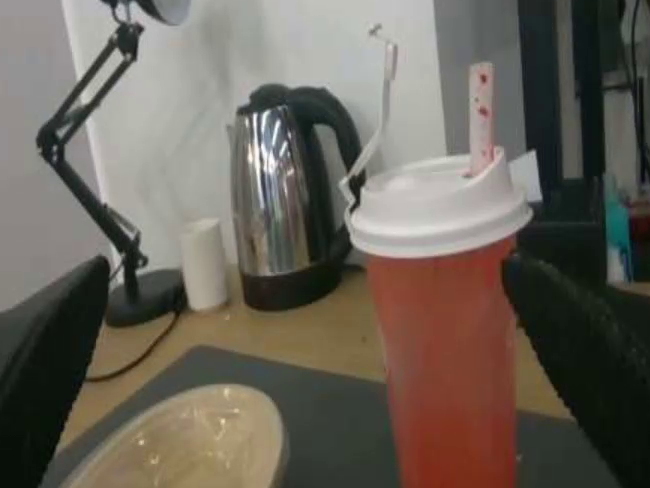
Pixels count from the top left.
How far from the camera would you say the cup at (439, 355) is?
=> 24.5 cm or so.
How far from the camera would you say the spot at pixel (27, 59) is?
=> 100.6 cm or so.
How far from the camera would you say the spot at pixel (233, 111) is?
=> 85.7 cm or so.
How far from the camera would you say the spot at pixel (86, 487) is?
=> 32.3 cm or so.
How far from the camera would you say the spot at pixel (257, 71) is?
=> 80.5 cm or so.
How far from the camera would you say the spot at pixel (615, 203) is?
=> 85.6 cm or so.
